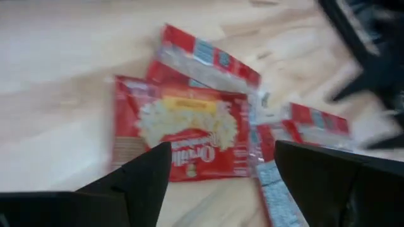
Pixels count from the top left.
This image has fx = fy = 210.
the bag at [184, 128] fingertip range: 13 centimetres
